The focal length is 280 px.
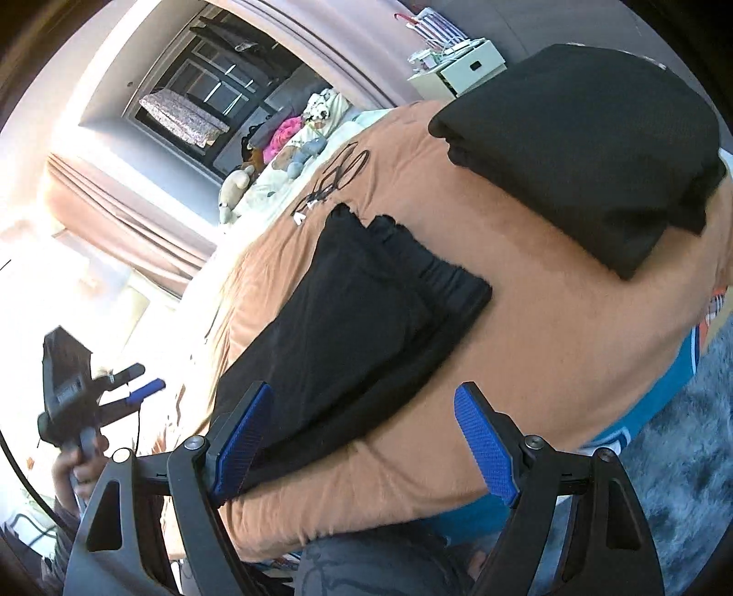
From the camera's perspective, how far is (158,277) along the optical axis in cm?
166.5

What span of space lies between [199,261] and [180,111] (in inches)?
46.59

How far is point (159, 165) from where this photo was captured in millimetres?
1516

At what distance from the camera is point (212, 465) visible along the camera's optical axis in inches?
2.42

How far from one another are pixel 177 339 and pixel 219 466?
135.6cm

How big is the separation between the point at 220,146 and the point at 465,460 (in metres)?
2.883

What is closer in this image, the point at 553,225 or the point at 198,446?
the point at 198,446

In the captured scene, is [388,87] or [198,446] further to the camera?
[388,87]

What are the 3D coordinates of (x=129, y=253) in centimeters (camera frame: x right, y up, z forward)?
(-168.5, 38.9, 147.5)

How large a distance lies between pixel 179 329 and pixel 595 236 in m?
1.494

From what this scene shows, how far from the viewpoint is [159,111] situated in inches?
49.47

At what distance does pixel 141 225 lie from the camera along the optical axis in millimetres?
1385

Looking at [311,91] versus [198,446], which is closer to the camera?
[198,446]

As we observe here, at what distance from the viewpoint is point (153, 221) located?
1.417 m

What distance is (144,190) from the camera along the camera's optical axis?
4.440 ft

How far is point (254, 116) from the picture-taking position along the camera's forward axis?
1.989m

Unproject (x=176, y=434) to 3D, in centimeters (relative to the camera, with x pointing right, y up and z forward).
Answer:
(-62.3, -42.1, 71.3)

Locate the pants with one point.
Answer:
[362, 329]
